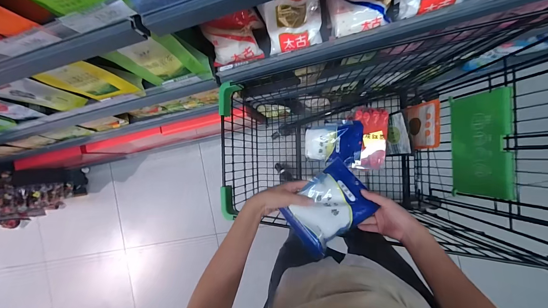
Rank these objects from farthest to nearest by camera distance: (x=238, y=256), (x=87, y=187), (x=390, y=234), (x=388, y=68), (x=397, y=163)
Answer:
1. (x=87, y=187)
2. (x=388, y=68)
3. (x=397, y=163)
4. (x=390, y=234)
5. (x=238, y=256)

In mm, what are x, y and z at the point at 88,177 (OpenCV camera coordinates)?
(-1075, 137, 1455)

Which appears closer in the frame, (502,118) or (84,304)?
(502,118)

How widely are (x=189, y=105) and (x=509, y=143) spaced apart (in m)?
0.921

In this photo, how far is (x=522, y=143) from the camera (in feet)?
1.765

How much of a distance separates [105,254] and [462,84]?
1.911 m

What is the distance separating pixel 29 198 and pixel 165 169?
59.3cm

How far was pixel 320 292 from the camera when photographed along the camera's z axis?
39.1 cm

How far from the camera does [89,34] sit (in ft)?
1.277

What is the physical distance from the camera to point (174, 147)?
1.381 m

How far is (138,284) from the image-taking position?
145.2 cm

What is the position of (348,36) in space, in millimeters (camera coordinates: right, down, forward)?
(171, -273, 581)

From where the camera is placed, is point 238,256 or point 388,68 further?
point 388,68

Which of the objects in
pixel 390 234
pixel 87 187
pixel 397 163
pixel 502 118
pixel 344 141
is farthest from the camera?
pixel 87 187

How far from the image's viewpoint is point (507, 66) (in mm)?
567

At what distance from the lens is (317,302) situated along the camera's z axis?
0.349m

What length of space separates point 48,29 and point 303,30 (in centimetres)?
45.5

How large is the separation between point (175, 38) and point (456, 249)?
699 millimetres

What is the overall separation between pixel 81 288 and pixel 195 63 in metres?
1.688

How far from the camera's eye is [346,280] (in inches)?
15.53

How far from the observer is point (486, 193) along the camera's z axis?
0.608 metres

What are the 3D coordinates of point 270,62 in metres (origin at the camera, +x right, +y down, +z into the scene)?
(-0.008, -0.226, 0.623)
